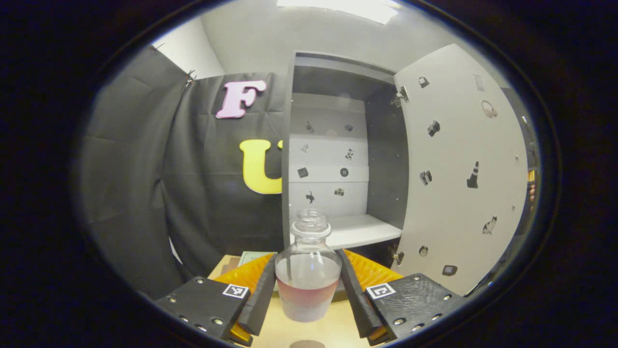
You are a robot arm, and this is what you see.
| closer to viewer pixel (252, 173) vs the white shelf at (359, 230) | white shelf at (359, 230) |
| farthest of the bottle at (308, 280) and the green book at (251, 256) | green book |
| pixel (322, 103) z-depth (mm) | 661 |
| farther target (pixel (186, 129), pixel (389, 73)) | pixel (186, 129) |
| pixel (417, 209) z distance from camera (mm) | 362 |
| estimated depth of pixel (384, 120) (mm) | 529 |
